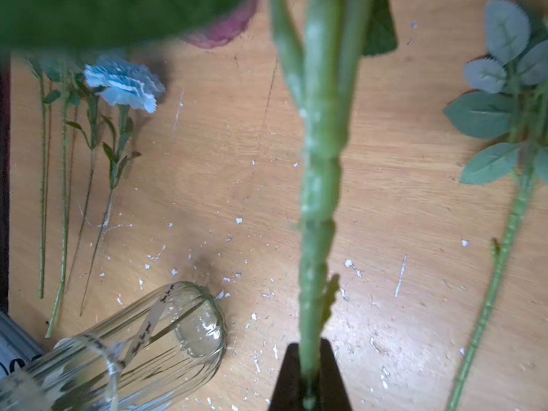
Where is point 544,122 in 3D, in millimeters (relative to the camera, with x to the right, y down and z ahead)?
(159, -45, 147)

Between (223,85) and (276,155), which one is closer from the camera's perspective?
(276,155)

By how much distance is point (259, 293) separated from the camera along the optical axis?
0.277 metres

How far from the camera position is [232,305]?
29.7cm

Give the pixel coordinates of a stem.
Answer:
(321, 146)

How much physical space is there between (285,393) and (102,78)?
1.030 ft

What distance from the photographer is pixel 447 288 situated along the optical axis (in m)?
0.187

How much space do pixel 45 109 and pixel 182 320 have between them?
42.7 cm

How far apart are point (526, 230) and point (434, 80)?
0.109m

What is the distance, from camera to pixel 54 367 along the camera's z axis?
0.210 meters

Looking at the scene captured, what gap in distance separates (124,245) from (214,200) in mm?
172

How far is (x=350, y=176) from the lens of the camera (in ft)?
0.714

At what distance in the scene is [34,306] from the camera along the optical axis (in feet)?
1.813

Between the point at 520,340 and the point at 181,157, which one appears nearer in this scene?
the point at 520,340

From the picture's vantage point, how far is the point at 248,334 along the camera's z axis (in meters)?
0.289

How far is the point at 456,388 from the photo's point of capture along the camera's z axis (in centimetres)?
18.9

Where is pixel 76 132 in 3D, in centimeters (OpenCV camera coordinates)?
(-28.8, -10.0, 43.5)

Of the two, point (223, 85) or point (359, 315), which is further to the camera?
point (223, 85)
